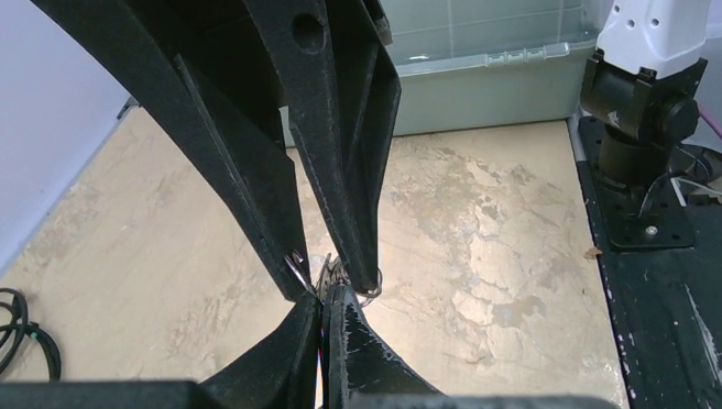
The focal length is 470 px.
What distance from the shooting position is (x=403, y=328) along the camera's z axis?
43.5cm

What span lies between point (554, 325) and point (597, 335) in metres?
0.034

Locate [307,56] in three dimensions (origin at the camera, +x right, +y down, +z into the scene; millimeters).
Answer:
(-13, -36, 117)

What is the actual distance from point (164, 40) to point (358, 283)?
86 mm

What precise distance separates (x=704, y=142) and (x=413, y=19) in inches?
13.42

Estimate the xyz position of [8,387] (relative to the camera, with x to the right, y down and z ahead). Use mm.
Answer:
(-26, 13, 33)

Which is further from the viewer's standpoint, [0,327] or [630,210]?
[0,327]

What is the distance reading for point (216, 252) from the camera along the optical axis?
0.550 metres

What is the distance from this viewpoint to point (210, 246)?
1.830 feet

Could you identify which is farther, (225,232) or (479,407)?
(225,232)

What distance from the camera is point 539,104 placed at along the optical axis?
1.861ft

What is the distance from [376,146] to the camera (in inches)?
6.45

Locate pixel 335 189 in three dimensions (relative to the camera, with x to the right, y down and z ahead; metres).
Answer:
(-0.007, -0.004, 0.133)

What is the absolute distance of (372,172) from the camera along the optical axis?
0.526ft

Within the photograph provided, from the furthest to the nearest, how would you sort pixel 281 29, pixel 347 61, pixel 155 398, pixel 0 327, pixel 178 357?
pixel 0 327 → pixel 178 357 → pixel 347 61 → pixel 281 29 → pixel 155 398

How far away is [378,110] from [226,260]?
1.365 ft

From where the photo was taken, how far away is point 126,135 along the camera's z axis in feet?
2.568

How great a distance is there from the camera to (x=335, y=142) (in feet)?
0.422

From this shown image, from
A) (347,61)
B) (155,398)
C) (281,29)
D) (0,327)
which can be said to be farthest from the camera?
(0,327)

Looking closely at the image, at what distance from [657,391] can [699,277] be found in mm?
116

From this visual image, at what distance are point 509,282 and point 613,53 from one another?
0.217 metres

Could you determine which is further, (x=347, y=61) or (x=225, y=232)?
(x=225, y=232)

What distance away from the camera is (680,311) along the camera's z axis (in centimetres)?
39.0
